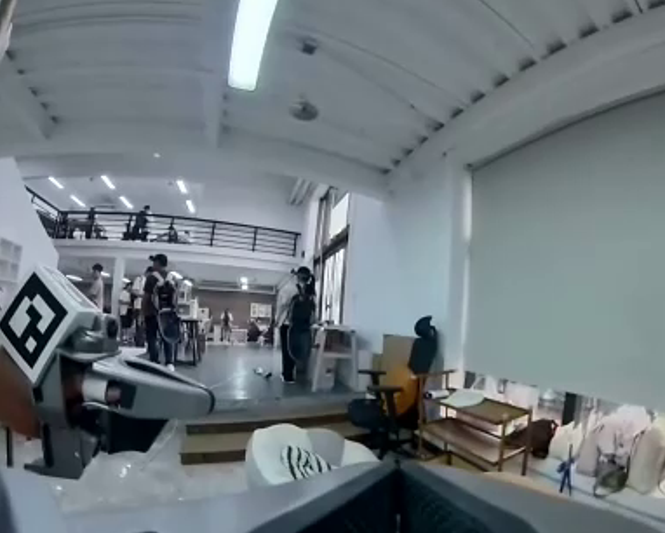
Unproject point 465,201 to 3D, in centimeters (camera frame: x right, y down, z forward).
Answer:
(117.5, -64.7, 222.4)

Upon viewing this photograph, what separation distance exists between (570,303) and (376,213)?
108.86 inches

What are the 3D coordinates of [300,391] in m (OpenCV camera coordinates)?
(-0.439, 1.453, 2.956)

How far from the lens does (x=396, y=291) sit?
2808mm

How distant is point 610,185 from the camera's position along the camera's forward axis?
103.2cm

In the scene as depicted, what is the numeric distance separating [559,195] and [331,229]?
564.5 centimetres

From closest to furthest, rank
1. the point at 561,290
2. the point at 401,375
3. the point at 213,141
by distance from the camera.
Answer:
the point at 561,290, the point at 401,375, the point at 213,141

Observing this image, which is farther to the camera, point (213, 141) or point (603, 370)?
point (213, 141)

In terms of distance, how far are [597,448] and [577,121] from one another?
83.27 inches

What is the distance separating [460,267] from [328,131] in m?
1.922

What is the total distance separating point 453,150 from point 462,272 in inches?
45.76

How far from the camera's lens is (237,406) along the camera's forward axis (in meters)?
2.437

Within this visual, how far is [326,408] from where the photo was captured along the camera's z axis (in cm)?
253.4

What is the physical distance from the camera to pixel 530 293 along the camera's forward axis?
4.782 feet

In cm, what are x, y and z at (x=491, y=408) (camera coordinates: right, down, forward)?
(83.6, 74.8, 108.6)

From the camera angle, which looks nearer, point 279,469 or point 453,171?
point 279,469

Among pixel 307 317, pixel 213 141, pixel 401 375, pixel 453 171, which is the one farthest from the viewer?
pixel 307 317

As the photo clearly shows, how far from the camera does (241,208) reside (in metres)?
7.581

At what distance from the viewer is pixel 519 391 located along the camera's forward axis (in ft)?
5.490

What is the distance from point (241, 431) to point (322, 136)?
2984 mm

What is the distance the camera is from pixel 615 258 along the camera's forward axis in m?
0.943

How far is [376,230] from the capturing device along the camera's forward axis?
139.84 inches

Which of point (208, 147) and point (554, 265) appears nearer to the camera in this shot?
point (554, 265)
